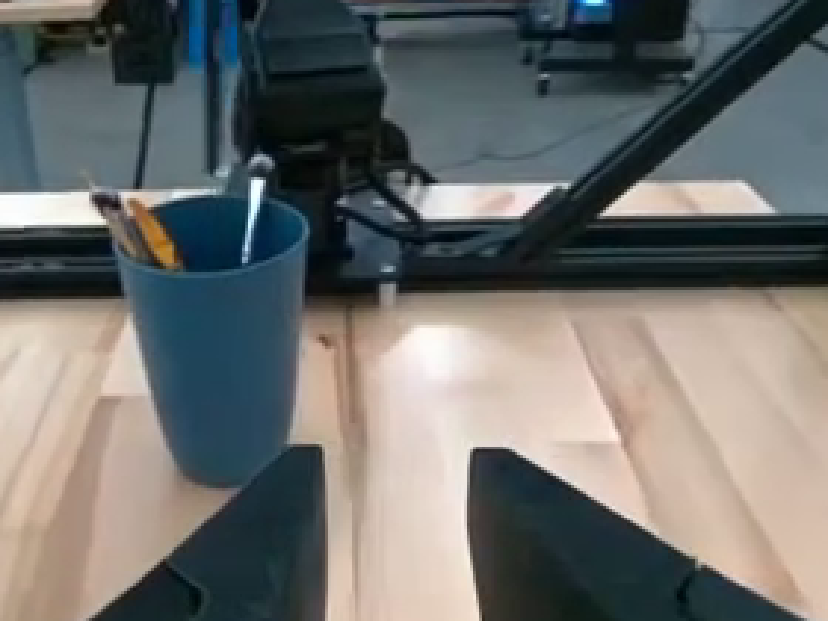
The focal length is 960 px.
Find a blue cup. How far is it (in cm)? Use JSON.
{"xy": [211, 309], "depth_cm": 39.6}
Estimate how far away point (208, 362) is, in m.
0.413
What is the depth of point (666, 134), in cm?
57.9
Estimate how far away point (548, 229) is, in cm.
61.3
